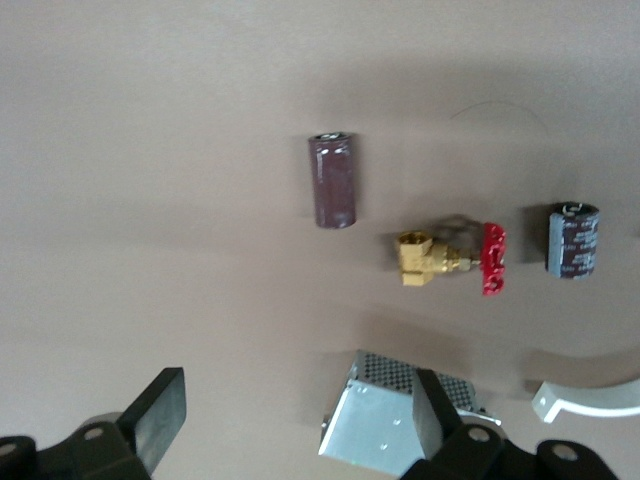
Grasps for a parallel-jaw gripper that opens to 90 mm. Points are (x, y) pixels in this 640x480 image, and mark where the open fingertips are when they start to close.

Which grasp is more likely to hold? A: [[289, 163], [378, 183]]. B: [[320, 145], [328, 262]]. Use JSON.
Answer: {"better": "A", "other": "finger_hits_object"}

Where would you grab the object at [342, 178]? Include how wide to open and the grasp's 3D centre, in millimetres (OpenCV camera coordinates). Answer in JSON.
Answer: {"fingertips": [[298, 179], [369, 175]], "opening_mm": 50, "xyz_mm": [8, -47, 274]}

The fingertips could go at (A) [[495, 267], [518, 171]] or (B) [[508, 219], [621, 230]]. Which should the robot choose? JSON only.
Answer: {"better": "B", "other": "misses"}

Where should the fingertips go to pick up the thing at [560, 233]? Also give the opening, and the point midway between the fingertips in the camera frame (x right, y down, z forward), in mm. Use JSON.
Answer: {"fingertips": [[527, 240], [600, 231]], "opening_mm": 49, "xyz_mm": [171, -6, 274]}

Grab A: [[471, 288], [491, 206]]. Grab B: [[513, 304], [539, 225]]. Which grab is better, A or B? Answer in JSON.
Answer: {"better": "A", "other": "misses"}

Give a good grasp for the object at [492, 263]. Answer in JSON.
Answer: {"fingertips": [[473, 288], [493, 206]]}

